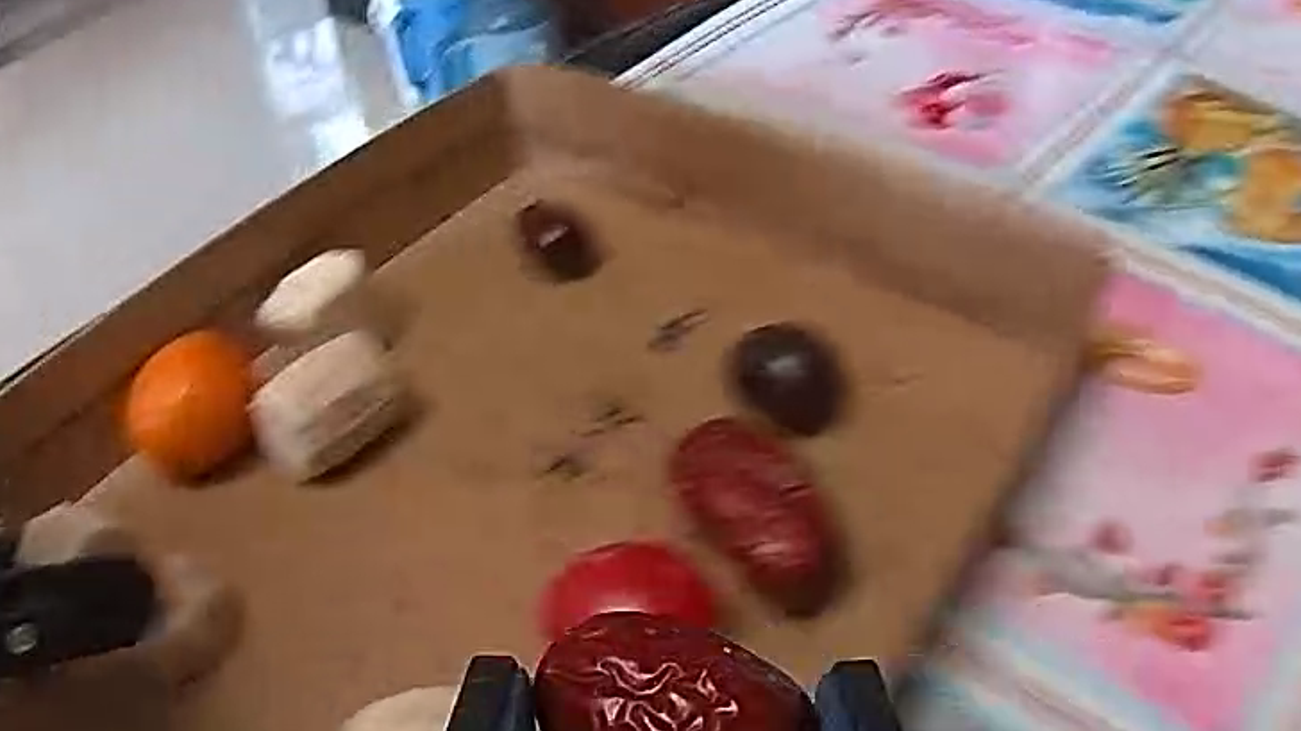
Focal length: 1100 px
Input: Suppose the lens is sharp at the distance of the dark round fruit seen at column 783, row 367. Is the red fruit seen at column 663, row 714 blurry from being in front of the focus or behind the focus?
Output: in front of the focus
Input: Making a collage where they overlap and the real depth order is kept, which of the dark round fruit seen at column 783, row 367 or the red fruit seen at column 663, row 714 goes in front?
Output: the red fruit
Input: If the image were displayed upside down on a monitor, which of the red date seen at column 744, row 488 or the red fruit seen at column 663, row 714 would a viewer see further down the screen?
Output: the red date
